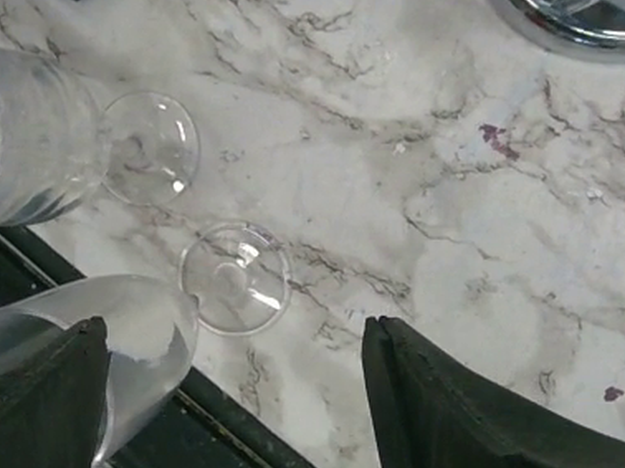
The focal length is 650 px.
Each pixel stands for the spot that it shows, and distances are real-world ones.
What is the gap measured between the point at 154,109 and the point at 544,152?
21.7cm

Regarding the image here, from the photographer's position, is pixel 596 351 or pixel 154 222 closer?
pixel 596 351

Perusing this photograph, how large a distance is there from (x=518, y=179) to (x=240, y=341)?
17.9cm

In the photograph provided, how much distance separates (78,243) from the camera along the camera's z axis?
39.3cm

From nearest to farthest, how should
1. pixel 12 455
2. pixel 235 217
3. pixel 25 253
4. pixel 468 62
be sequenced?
pixel 12 455 → pixel 468 62 → pixel 235 217 → pixel 25 253

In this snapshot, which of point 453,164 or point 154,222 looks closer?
point 453,164

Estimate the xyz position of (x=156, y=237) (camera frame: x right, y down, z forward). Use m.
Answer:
(-0.094, 0.002, 0.384)

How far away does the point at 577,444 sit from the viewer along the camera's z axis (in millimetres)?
78

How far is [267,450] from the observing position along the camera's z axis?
15.18 inches

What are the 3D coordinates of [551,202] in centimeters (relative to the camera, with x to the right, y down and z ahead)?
(12.4, -1.6, 34.7)

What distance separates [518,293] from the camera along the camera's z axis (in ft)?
1.161

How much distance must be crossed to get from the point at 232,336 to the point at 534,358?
6.65 inches

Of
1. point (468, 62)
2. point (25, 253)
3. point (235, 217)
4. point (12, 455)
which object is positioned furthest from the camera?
point (25, 253)

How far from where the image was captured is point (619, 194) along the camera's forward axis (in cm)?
34.2

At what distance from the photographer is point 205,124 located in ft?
1.224

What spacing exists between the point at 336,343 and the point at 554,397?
12.0cm

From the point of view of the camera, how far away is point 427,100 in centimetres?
35.3

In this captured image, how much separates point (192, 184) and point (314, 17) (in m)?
0.116

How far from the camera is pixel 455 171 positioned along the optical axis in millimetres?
354

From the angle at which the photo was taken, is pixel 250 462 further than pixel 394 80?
Yes

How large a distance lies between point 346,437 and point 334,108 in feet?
0.616

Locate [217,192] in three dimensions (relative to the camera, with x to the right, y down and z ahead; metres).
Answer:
(-0.056, -0.024, 0.375)

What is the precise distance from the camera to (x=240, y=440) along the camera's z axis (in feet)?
1.273
